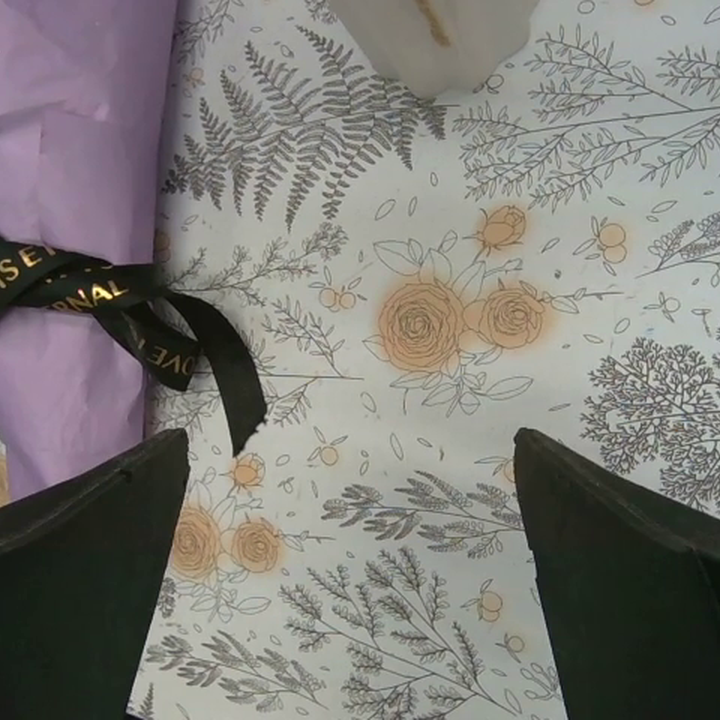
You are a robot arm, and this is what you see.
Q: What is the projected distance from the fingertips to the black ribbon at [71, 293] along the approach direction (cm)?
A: 11.2 cm
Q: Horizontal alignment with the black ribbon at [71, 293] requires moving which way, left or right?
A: Left
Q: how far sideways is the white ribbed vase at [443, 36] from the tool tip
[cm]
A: Right 3.2 cm
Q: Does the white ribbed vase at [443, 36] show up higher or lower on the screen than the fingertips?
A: Higher
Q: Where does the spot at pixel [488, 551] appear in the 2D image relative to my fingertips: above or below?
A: Below
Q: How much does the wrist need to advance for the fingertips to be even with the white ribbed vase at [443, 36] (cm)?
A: 14.2 cm
